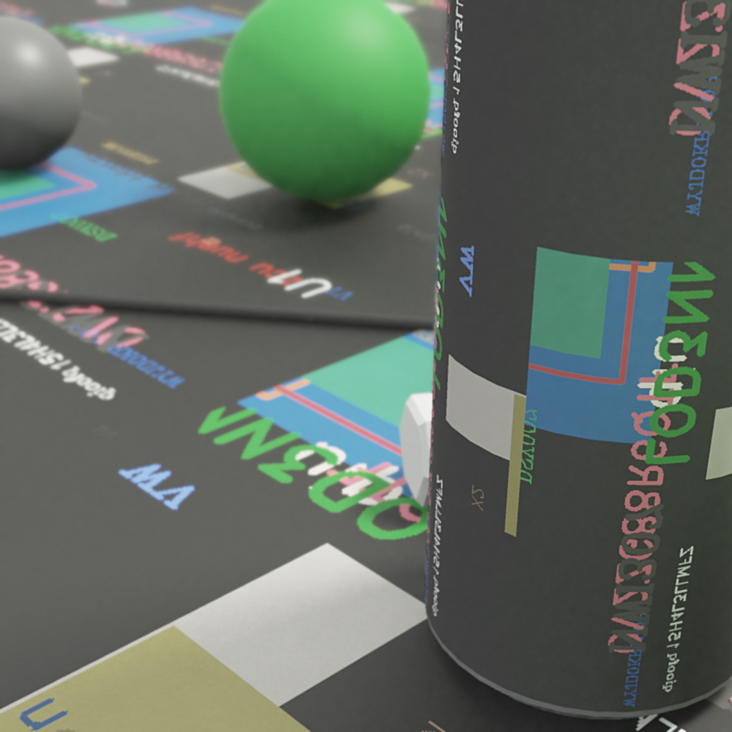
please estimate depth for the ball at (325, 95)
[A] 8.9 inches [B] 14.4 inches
[B] 14.4 inches

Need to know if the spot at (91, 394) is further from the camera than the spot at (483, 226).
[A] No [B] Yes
[B] Yes

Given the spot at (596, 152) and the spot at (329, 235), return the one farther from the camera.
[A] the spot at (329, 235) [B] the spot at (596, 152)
[A] the spot at (329, 235)

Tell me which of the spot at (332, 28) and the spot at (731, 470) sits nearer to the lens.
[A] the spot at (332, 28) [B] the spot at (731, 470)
[B] the spot at (731, 470)

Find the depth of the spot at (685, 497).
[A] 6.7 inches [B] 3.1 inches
[A] 6.7 inches

